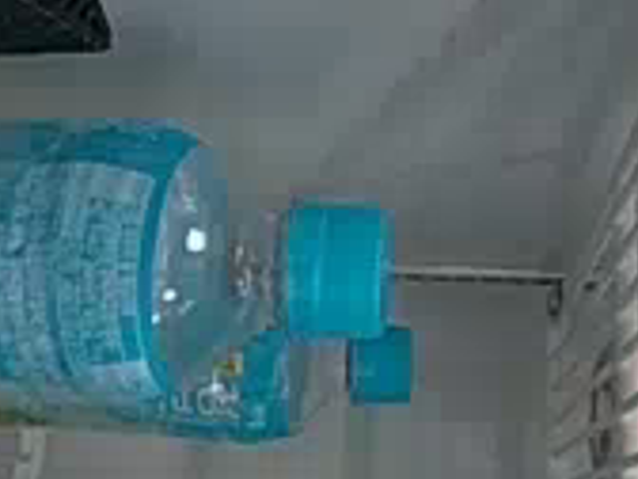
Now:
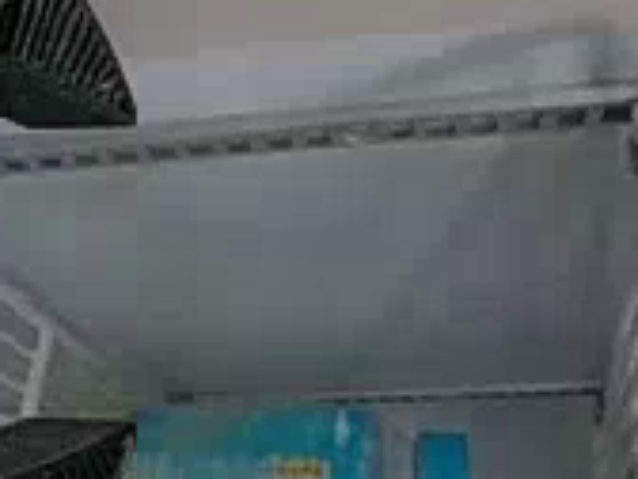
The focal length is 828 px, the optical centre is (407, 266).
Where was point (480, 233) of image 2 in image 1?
[457, 84]
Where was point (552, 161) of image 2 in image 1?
out of view
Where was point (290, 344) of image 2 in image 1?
hidden
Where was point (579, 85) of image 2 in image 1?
out of view
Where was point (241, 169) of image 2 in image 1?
out of view
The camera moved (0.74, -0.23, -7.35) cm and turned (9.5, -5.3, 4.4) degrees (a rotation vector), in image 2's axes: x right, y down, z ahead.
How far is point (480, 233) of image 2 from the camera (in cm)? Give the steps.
In image 1: (457, 84)
Lens distortion: small
Without the rotation = (457, 84) rotated by (-9.5, 5.3, -4.4) degrees = (524, 217)
Parallax in x = 524 - 480 = 44 px
Pixels from centre = 524 - 407 = 117 px
Depth = (focal length × move right - pixels from centre × move ahead) / parallax = (828 × 0.74 - 117 × (-7.35)) / 44 = (612.72 - (-859.95)) / 44 = 1472.67 / 44 = 33.5 cm
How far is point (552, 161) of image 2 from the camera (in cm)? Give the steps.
In image 1: out of view, so can't triangulate
Estimated depth ≈ 29.0 cm
